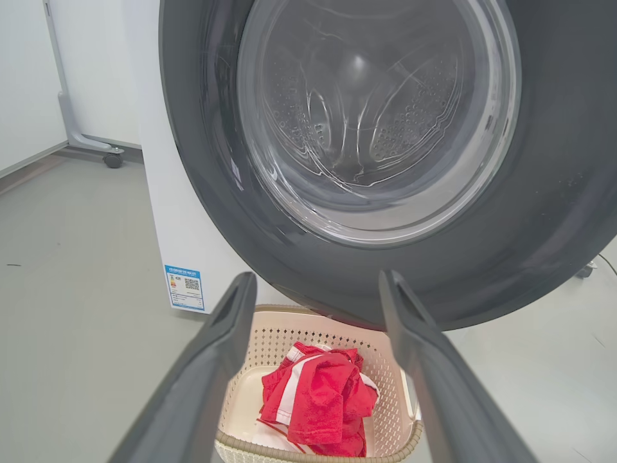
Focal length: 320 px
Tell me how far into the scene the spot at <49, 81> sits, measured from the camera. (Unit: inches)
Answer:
36.5
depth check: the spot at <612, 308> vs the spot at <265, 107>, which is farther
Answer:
spot at <612, 308>
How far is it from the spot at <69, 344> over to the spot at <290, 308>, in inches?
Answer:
14.0
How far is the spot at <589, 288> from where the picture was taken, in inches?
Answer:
46.5
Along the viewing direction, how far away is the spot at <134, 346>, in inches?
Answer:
20.3
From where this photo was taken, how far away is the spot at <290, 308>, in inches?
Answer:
20.7
